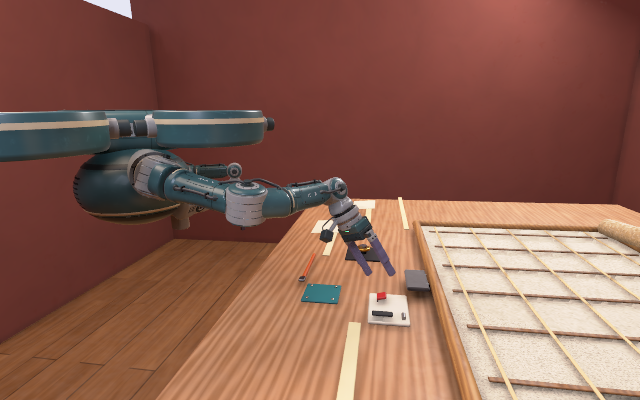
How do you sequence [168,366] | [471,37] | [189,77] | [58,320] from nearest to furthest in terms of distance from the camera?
[168,366]
[58,320]
[471,37]
[189,77]

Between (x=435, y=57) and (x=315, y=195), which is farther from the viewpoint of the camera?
(x=435, y=57)

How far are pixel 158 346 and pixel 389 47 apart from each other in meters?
2.653

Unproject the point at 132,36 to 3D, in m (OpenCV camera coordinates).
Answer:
(-1.557, -1.357, 2.951)

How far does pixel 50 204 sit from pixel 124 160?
6.117 ft

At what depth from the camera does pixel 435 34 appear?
279.0 cm

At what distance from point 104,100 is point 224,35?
1111 millimetres

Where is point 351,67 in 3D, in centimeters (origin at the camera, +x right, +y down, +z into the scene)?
(26.1, -110.0, 295.0)

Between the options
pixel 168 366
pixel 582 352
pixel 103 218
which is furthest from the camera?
pixel 168 366

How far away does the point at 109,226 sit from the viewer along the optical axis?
2748mm

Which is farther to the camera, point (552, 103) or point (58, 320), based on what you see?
point (552, 103)

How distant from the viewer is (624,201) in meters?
2.716

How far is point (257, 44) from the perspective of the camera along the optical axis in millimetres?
3031

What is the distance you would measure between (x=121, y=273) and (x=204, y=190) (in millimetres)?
2573

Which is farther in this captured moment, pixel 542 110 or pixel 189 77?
pixel 189 77

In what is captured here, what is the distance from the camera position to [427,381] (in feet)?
2.171

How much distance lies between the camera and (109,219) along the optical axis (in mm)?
875

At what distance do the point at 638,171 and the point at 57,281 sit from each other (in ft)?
13.423

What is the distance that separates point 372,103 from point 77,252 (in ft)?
8.140

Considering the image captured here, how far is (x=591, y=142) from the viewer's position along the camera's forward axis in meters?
2.787

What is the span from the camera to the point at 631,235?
3.999 ft

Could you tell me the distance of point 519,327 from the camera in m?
0.792

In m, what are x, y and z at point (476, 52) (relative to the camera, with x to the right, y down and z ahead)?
(1.221, -1.150, 2.773)
